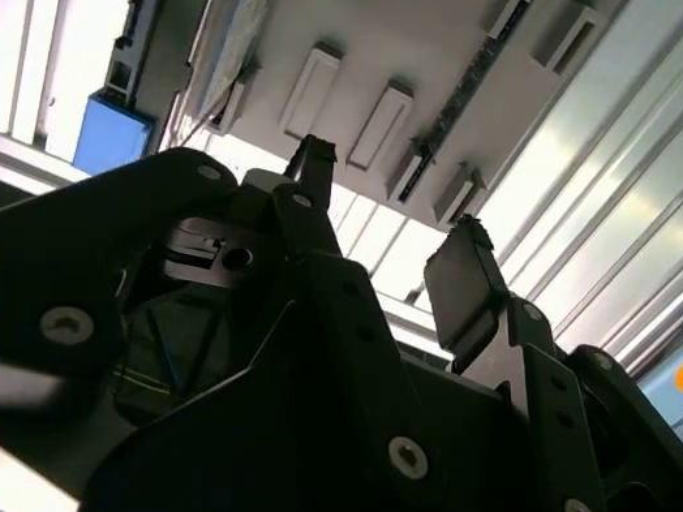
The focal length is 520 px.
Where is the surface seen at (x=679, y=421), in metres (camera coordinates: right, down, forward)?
(0.269, 0.132, 0.405)

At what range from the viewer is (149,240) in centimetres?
8.5

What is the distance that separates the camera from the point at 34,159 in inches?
13.53

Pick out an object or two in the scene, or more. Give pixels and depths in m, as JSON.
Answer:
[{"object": "tray", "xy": [373, 4], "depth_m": 0.274}]

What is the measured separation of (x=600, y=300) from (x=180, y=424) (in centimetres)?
38.5

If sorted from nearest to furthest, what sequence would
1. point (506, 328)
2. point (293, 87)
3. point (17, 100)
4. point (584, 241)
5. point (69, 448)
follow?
point (69, 448) → point (506, 328) → point (293, 87) → point (17, 100) → point (584, 241)

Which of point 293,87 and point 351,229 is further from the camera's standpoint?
point 351,229

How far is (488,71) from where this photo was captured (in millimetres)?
267

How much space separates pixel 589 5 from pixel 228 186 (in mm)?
260

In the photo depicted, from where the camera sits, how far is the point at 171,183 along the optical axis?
9.5cm

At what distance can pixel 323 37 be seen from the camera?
28.4 centimetres

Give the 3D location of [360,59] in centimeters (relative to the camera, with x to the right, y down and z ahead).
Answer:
(1.1, -11.2, 29.0)

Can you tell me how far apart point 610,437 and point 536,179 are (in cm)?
26.0

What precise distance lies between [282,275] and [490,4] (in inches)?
9.51

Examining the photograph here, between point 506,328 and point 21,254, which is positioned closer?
point 21,254

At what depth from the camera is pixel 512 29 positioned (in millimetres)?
254

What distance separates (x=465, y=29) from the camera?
27.9cm

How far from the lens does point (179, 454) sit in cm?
6.2
